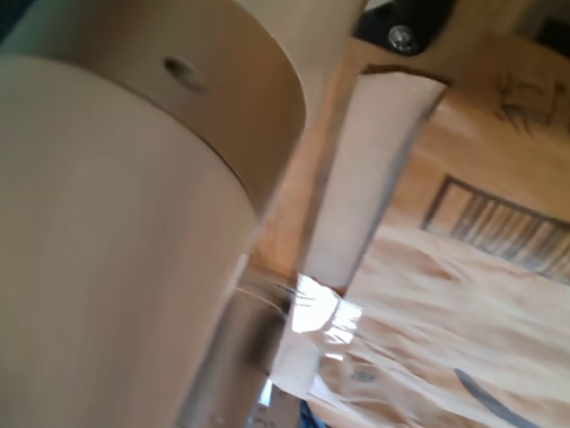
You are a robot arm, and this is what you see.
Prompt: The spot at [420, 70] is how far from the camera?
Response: 23.8 cm

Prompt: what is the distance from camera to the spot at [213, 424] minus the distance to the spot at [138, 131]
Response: 48.2 cm

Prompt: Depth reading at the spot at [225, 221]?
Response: 18.0 cm

